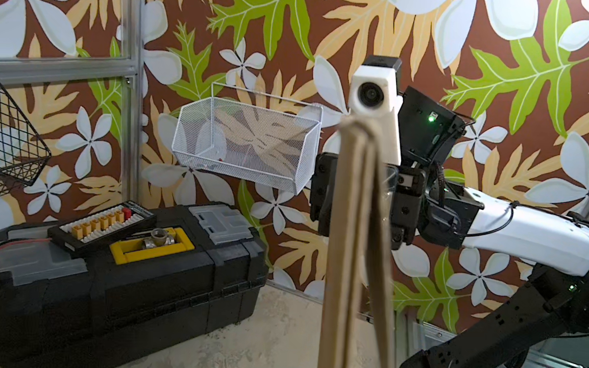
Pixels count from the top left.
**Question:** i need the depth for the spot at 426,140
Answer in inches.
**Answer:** About 13.6 inches.

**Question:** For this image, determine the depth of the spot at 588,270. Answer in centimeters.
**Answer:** About 38.9 centimeters.

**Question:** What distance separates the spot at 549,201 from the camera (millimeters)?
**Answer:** About 650 millimeters.

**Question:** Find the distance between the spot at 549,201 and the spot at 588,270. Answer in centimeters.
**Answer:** About 31.0 centimeters.

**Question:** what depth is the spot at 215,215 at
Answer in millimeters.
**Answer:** About 723 millimeters.

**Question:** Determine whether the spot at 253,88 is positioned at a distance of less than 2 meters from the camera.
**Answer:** Yes.

